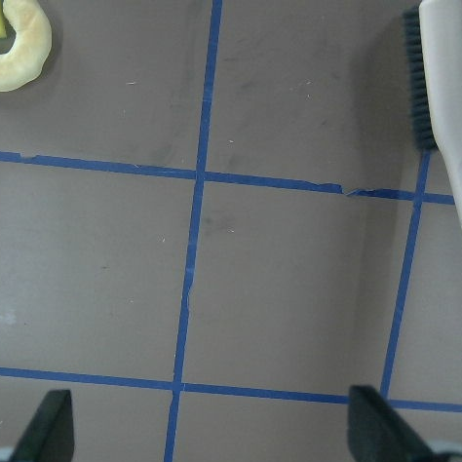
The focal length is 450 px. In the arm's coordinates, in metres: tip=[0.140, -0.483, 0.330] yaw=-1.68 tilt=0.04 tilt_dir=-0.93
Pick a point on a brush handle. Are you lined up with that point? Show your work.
Brush handle: pixel (442, 21)
Spot straight below the gripper: (180, 264)
Offset right in the picture ~ 0.244 m
Offset up in the picture ~ 0.229 m
Picture right, in the arm's axes = (cos(yaw), sin(yaw)) = (cos(-1.68), sin(-1.68)) = (-0.109, -0.994)
Picture up, in the arm's axes = (-sin(yaw), cos(yaw)) = (0.994, -0.109)
Move = offset right * picture right + offset up * picture up = 0.244 * (-0.109, -0.994) + 0.229 * (0.994, -0.109) = (0.201, -0.267) m
Goal = tip + move = (0.140, -0.483) + (0.201, -0.267) = (0.341, -0.750) m
Length of the move = sqrt(0.201**2 + (-0.267)**2) = 0.334 m
Lined up (within 0.02 m)? 0.334 >= 0.02, so no
